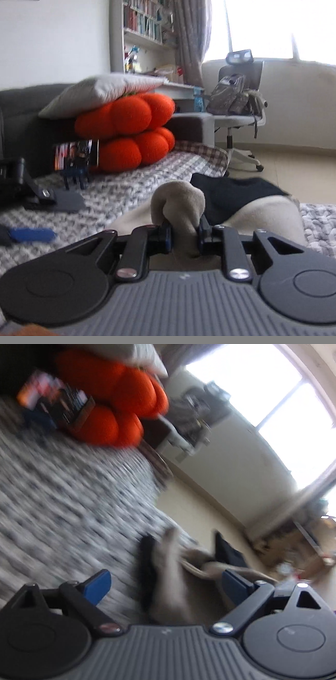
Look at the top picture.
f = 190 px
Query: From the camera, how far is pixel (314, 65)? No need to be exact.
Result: 142 centimeters
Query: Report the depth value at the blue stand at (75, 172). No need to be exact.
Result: 47 centimeters
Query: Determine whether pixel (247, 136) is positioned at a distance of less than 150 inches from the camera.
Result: yep
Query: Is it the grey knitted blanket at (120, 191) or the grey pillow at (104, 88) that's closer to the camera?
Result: the grey knitted blanket
